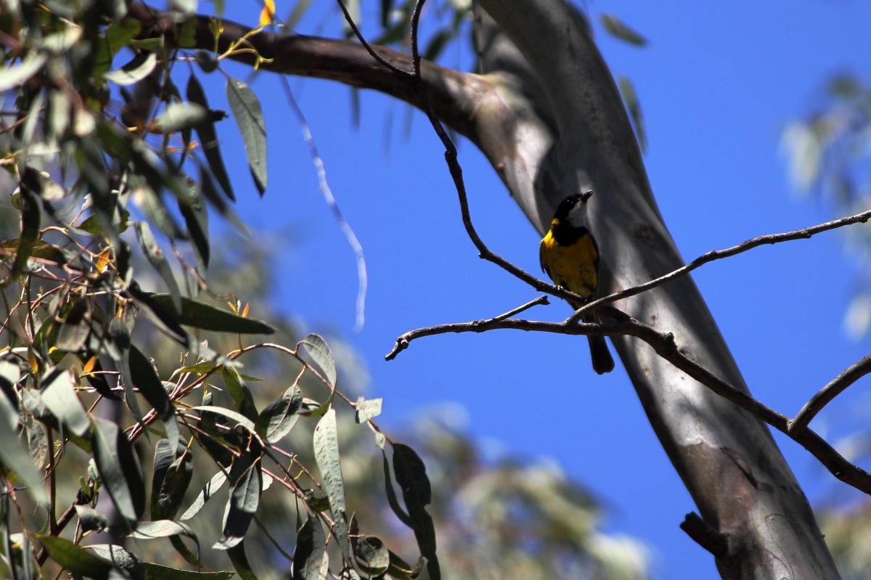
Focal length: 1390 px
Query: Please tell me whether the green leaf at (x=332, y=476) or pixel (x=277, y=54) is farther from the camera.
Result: Pixel (x=277, y=54).
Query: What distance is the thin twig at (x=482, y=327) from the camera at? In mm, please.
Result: 1220 mm.
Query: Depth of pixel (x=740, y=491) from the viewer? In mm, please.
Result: 1283 mm.
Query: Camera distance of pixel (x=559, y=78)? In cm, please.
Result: 148.8 cm.
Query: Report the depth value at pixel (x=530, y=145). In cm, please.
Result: 150.5 cm.
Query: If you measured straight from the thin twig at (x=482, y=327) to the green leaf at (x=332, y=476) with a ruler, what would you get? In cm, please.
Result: 18.5 cm.
